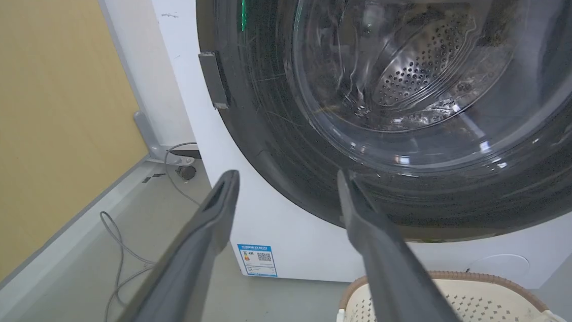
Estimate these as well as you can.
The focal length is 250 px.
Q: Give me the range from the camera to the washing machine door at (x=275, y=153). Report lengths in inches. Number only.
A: 12.8
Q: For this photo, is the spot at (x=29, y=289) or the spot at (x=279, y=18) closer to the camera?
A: spot at (x=279, y=18)
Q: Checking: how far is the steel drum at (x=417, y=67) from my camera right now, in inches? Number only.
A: 12.5
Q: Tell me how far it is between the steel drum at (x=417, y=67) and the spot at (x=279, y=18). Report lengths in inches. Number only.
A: 7.5
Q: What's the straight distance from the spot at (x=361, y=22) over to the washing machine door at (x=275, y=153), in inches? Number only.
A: 7.5
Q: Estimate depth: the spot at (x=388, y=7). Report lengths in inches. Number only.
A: 11.0
